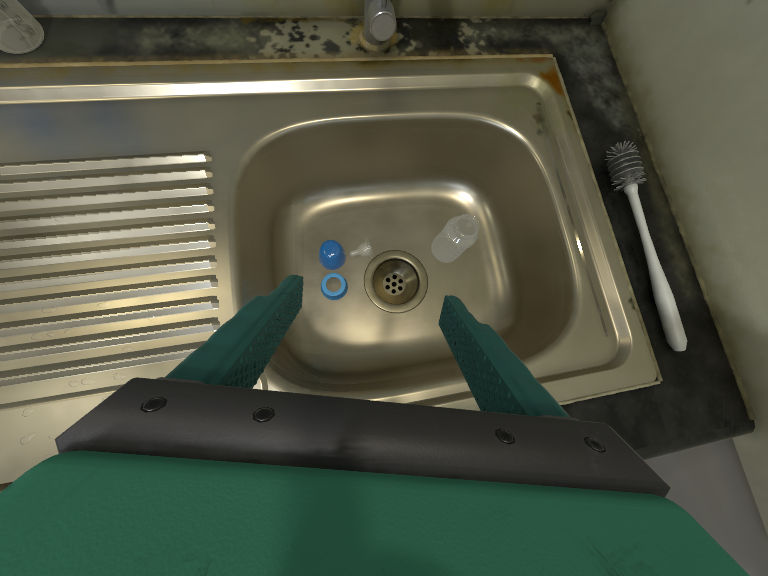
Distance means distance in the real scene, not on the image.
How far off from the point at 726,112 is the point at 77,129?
79.4cm

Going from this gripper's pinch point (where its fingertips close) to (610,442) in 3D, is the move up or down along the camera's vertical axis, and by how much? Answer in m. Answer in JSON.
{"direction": "down", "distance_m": 0.031}

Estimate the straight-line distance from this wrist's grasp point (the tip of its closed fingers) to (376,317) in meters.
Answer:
0.292

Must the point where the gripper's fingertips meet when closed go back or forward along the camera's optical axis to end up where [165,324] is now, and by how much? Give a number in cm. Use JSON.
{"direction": "forward", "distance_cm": 10.9}

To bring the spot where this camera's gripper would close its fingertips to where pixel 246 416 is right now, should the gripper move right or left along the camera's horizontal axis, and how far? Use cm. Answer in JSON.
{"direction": "left", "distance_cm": 2.4}

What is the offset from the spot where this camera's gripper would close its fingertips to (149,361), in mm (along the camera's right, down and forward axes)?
(-242, 69, 98)

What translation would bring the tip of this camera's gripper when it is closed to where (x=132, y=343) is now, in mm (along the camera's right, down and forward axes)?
(-263, 50, 101)

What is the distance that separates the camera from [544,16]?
46.8 cm

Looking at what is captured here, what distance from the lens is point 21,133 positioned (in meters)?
0.343

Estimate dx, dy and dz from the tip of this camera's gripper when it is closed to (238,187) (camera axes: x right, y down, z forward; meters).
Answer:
(-0.177, -0.137, 0.157)

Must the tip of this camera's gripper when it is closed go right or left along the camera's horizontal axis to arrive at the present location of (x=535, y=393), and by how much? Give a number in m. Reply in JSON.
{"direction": "right", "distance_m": 0.065}

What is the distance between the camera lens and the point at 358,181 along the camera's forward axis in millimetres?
521

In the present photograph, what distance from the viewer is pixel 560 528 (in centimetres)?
5.1

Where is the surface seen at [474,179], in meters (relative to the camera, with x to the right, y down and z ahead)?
(0.168, -0.201, 0.532)

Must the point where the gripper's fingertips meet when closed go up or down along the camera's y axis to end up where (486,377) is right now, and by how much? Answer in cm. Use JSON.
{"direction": "down", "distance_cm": 3.1}

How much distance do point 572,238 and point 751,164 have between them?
195mm

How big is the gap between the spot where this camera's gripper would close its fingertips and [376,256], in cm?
31.8

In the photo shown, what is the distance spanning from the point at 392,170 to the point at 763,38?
45.2cm

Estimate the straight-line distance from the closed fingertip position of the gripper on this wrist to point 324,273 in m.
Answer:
0.312

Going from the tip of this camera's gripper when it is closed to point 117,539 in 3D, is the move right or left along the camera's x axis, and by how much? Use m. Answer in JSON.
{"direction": "left", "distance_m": 0.030}
